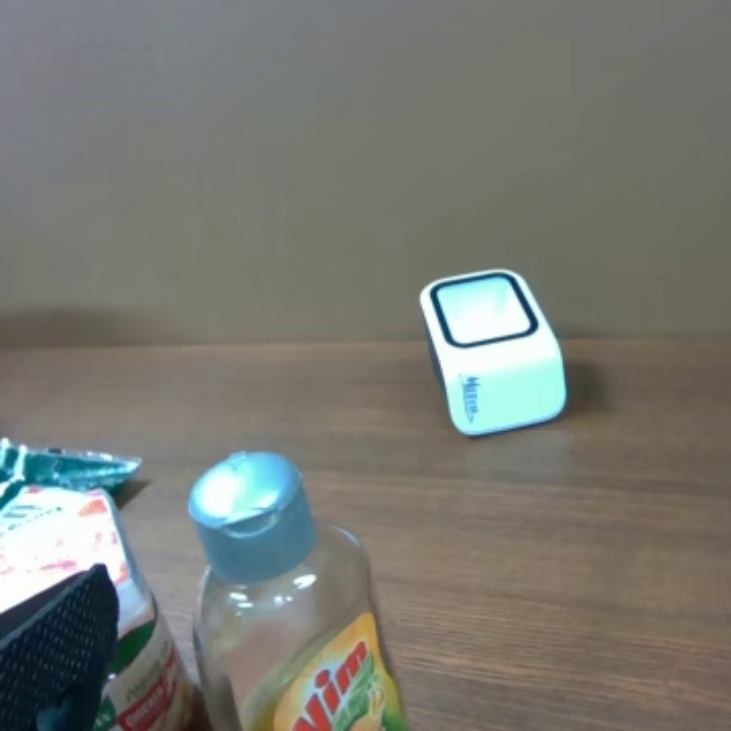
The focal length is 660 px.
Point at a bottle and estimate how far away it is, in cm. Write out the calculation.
Pixel: (293, 660)
Opposite edges: (195, 620), (371, 580)
Size in pixels = sqrt((371 - 195)^2 + (620 - 580)^2) = 180 px
Real size: about 5.3 cm
Depth = focal length * real size / size in pixels = 660 * 5.3 / 180 = 19.4 cm
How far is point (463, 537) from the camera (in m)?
0.397
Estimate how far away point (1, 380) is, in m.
0.744
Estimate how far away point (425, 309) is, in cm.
53.5
